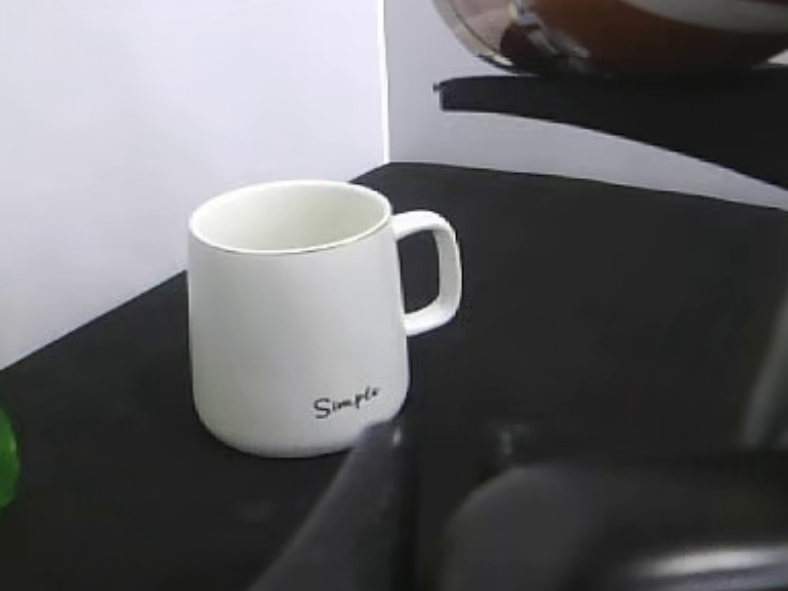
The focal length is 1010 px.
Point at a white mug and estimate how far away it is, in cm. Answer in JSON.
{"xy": [304, 310], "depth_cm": 38.7}
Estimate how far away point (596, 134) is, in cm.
71.7
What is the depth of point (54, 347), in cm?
49.6
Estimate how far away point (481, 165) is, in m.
0.763
